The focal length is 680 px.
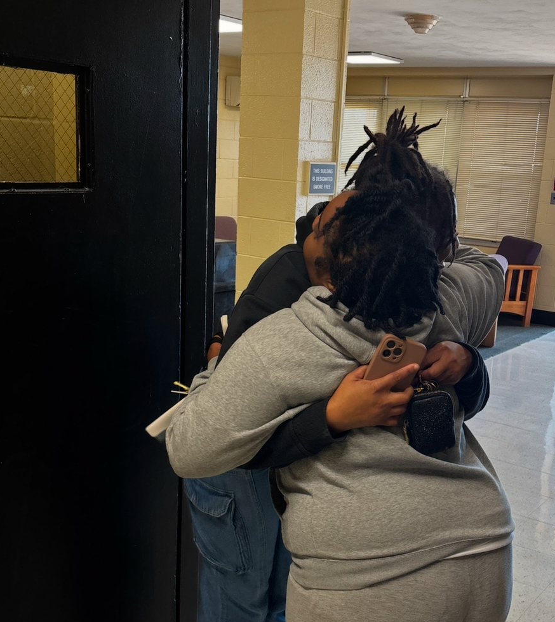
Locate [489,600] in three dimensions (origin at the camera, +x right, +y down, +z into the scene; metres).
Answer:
(0.33, 0.45, 1.06)

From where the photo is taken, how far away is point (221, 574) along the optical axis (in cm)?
152

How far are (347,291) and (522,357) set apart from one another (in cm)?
518

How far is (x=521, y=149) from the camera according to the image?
7148mm

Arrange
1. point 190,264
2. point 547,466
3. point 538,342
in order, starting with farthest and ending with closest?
1. point 538,342
2. point 547,466
3. point 190,264

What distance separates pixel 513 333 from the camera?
662 cm

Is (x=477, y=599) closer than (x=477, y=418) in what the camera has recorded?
Yes

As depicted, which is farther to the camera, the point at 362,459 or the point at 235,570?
the point at 235,570

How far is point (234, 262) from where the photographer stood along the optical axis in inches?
150

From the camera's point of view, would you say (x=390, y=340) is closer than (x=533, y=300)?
Yes

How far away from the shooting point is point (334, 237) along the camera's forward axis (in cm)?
101

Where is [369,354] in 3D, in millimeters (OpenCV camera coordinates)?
(138, 65, 1022)

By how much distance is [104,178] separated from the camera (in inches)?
57.1

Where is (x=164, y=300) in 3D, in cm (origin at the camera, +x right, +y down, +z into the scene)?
(-27, -3, 165)

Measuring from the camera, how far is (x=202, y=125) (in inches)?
63.9

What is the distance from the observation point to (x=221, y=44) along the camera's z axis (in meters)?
6.81

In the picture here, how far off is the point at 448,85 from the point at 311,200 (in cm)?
479

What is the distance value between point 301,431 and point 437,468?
0.21 metres

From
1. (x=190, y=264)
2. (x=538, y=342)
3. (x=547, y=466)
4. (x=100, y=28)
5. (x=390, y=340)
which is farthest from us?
(x=538, y=342)

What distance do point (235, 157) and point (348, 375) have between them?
7394 millimetres

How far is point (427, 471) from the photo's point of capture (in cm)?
102

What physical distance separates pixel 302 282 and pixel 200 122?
2.09 feet

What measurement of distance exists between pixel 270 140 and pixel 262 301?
247 centimetres
